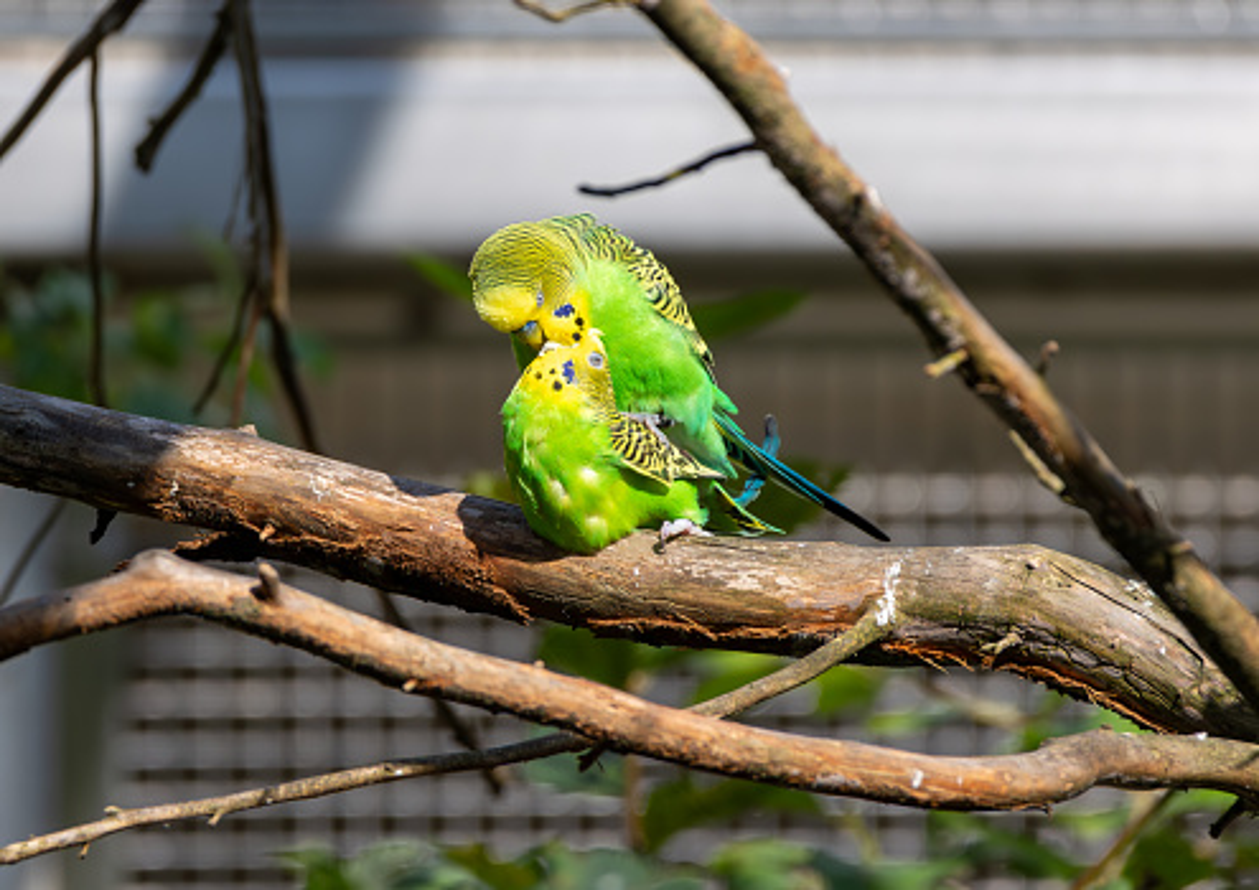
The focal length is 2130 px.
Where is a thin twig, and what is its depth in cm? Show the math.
Position in the image: (95, 235)
Endpoints: (95, 49), (100, 405)
Span in the image = √((100 − 95)² + (405 − 49)²) = 356 px
Actual span ≈ 14.1 cm
Distance from the camera = focal length × actual span / span in the image = 2130 × 14.1 / 356 = 84.4 cm
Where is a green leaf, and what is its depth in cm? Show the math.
Position in the image: (743, 311)
Endpoints: (695, 324), (804, 296)
Span in the image = √((804 − 695)² + (324 − 296)²) = 113 px
Actual span ≈ 4.2 cm
Distance from the camera = focal length × actual span / span in the image = 2130 × 4.2 / 113 = 79.2 cm
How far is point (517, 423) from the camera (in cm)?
69.1
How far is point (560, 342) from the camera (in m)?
0.693
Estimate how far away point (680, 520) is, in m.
0.691
